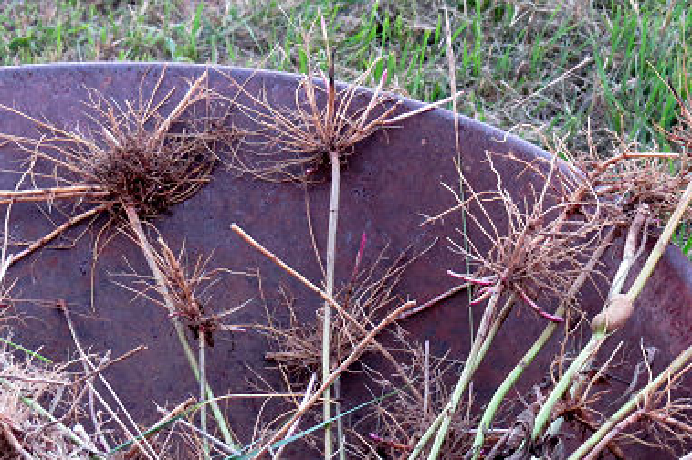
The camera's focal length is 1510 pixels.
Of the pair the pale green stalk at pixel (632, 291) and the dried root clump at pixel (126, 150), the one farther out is the dried root clump.
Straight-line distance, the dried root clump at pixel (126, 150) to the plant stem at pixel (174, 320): 13 centimetres.
